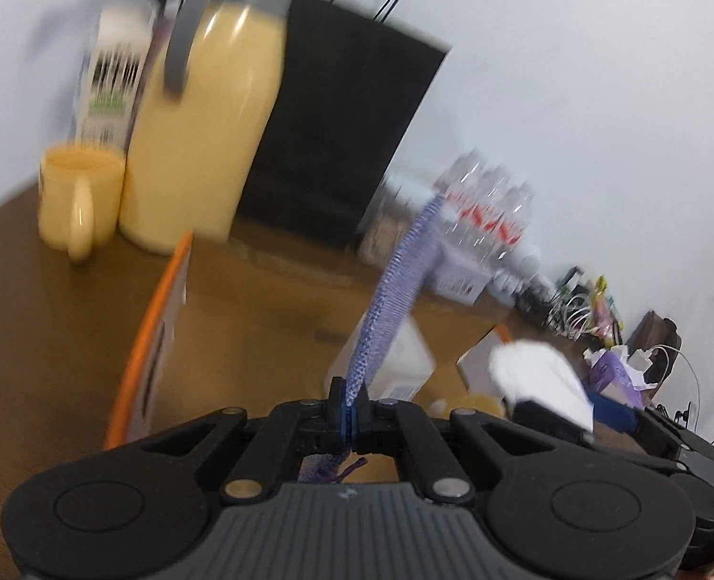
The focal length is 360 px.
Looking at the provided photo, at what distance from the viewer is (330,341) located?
1.117 feet

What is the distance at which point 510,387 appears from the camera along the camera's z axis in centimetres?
17.7

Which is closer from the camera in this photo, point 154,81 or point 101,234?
point 154,81

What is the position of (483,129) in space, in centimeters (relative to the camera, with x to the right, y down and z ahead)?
(22.6, -28.5, 55.9)

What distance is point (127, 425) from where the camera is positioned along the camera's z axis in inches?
4.74

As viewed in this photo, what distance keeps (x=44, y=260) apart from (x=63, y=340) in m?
0.11

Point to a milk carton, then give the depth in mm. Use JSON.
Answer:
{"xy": [114, 76], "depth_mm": 286}

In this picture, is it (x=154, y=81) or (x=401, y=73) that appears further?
(x=401, y=73)

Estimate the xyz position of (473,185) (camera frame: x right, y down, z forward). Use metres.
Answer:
(0.209, -0.189, 0.596)

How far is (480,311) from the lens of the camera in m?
0.59

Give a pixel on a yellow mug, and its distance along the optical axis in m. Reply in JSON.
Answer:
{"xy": [78, 199], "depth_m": 0.224}

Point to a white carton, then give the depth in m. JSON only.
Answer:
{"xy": [399, 361], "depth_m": 0.229}

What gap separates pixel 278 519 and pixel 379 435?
0.05 meters

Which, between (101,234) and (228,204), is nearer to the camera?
(101,234)

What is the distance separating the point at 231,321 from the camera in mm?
299

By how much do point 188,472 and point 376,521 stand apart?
39mm

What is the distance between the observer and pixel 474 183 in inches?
23.48

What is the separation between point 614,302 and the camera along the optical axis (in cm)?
81.5

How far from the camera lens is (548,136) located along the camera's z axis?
0.57m

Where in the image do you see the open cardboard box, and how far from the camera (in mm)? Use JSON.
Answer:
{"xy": [161, 313], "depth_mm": 183}

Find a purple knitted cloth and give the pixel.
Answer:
(394,285)

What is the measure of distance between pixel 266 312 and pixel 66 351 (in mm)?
178
